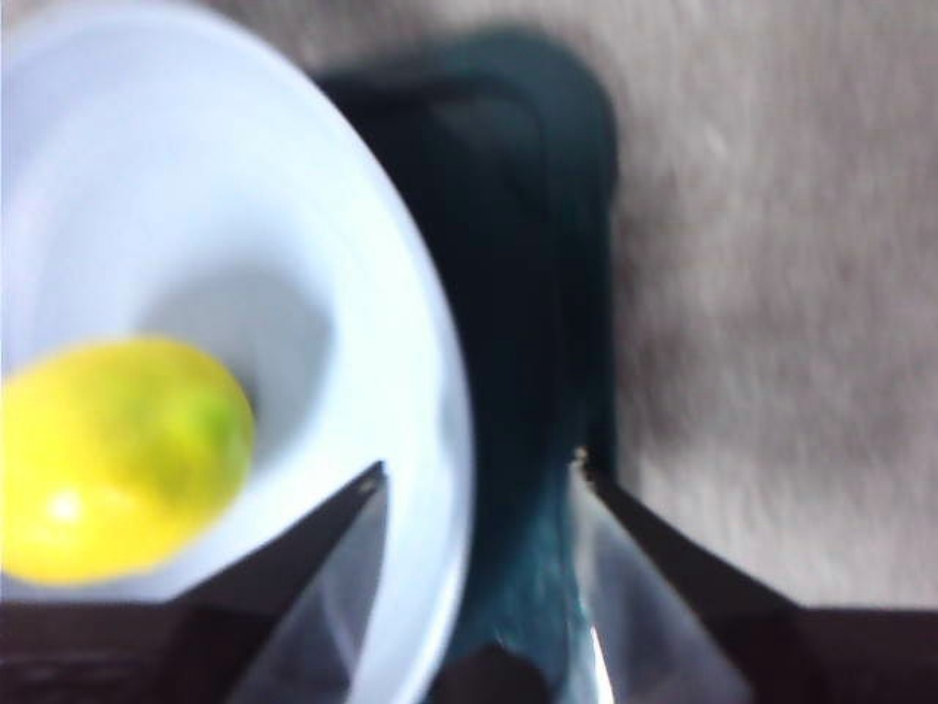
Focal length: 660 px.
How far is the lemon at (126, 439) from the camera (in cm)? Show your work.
Real size ≈ 5.0 cm
Opposite edges: (126, 341), (126, 575)
Size in the image = 575 − 341 = 234 px
Depth = focal length × real size ÷ size in the image = 660 × 5.0 ÷ 234 = 14.1 cm
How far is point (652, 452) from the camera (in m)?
0.143
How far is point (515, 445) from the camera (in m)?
0.150
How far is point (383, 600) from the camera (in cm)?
15.9
